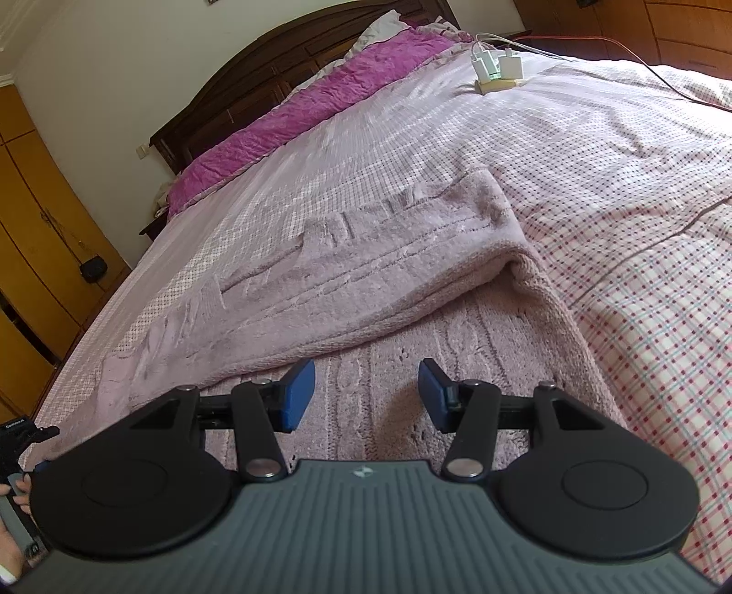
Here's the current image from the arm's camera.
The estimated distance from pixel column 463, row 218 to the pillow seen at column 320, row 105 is 1399 millimetres.
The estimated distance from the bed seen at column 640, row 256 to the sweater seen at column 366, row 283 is 196 millimetres.
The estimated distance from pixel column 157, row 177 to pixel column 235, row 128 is 745 millimetres.
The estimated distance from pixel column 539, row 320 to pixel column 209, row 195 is 1585 millimetres.
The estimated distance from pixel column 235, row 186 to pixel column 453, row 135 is 1027 millimetres.
